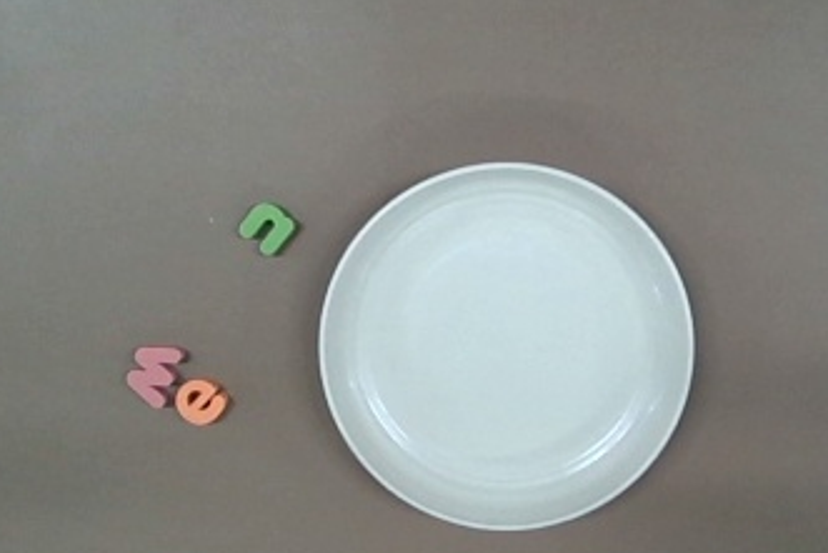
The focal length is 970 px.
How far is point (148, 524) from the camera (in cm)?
55.4
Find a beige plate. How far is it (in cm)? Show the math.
Location: (504, 344)
Endpoints: (318, 347), (694, 347)
Span in pixels = 694 - 318 = 376 px
Physical span ≈ 20.0 cm
Depth = focal length × physical span / span in pixels = 970 × 20.0 / 376 = 51.6 cm
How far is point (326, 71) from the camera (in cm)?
51.4
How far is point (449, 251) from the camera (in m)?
0.522
